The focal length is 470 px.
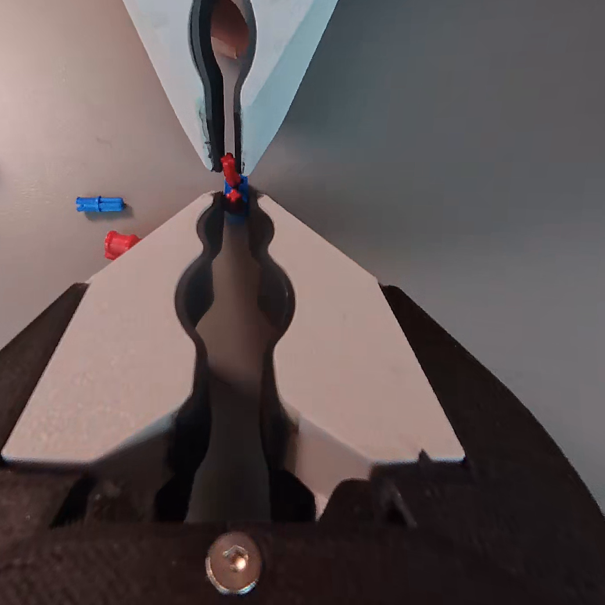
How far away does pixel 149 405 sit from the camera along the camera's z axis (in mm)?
71

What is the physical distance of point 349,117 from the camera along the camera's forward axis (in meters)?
0.16

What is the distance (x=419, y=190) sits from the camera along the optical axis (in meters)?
0.15

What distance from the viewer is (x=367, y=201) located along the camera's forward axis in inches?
6.07

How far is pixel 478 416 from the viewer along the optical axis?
77mm

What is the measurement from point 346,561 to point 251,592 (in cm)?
1.1

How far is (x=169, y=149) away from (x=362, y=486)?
0.13 metres

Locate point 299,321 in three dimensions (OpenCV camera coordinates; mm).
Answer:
(-1, 3, 89)

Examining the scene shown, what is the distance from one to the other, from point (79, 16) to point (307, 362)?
0.17 meters

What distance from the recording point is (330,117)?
15.8 cm

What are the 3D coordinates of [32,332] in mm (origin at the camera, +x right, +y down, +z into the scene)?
(-48, 5, 79)

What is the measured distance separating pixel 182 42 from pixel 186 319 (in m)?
0.07

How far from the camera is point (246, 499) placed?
142 mm

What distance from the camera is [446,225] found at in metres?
0.15

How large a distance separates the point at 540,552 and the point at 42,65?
0.20 m

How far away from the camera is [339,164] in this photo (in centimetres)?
15.6

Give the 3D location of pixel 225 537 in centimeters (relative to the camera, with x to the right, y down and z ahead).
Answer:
(-0.9, 2.6, 5.6)
